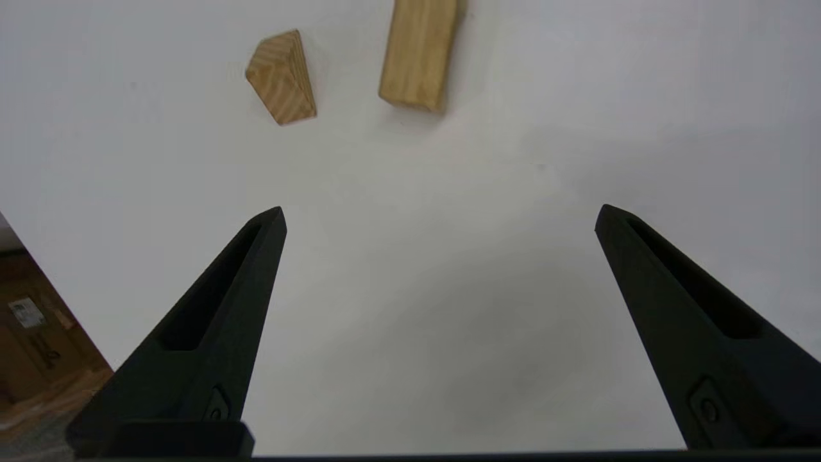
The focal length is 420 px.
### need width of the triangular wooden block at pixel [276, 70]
My estimate is 30mm.

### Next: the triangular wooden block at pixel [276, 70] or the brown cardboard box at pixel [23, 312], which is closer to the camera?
The triangular wooden block sits closer.

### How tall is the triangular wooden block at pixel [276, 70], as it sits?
Its top is 24mm up.

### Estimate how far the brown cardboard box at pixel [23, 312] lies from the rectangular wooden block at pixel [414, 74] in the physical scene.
Estimated: 1033mm.

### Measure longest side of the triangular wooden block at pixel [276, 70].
Looks like 46mm.

